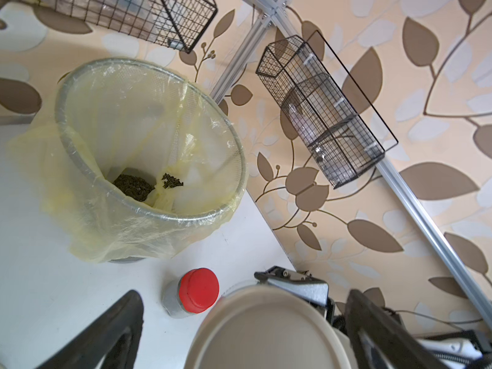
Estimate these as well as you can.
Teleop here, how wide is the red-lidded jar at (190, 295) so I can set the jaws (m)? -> approximately 0.068m
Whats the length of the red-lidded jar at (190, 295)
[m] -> approximately 0.121m
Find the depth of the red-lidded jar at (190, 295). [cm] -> approximately 35.6cm
